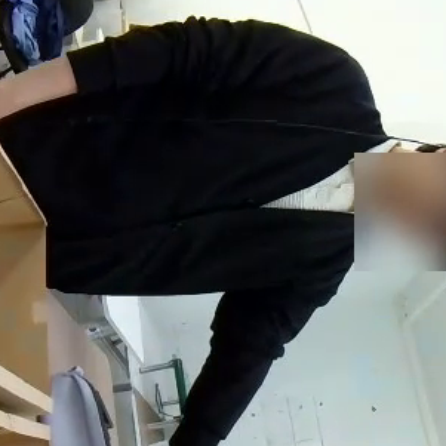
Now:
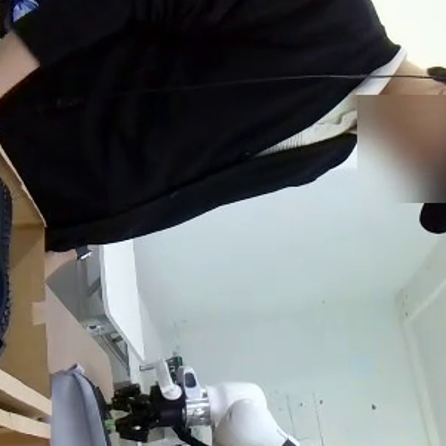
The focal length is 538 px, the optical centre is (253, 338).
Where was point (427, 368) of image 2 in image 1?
[427, 369]
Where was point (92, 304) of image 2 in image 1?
[92, 307]
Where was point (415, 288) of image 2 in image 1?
[415, 289]
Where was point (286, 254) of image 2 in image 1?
hidden
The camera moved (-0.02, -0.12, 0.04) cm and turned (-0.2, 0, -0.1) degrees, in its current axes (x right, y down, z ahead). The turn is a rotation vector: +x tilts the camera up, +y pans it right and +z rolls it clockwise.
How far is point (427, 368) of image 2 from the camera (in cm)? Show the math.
In image 1: (427, 369)
Lens distortion: too large to triangulate
Depth ≈ 399.4 cm
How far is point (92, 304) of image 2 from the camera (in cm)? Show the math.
In image 1: (92, 307)
Lens distortion: too large to triangulate
Depth ≈ 146.3 cm
